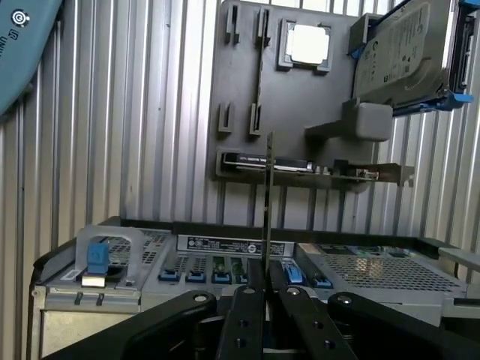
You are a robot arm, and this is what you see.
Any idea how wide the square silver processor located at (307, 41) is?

Approximately 5.2 centimetres.

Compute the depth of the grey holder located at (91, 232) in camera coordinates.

Approximately 22.5 centimetres.

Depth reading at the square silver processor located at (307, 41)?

Approximately 34.4 centimetres.

